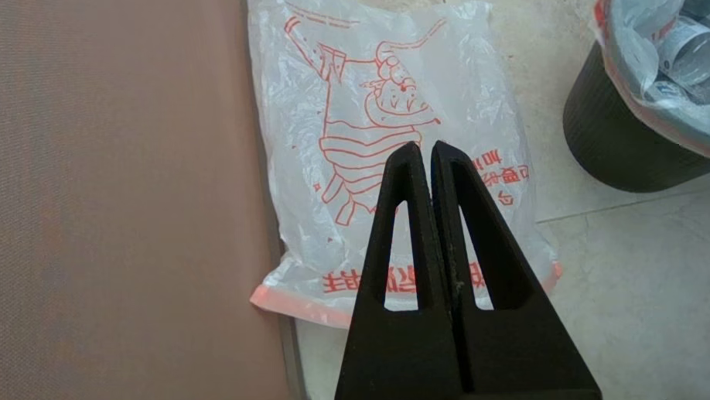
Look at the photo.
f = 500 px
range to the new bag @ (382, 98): 666 mm.
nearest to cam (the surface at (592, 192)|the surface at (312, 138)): The surface at (312, 138).
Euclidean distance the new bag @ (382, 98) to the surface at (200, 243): 312 mm.
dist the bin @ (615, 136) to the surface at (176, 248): 489 mm.
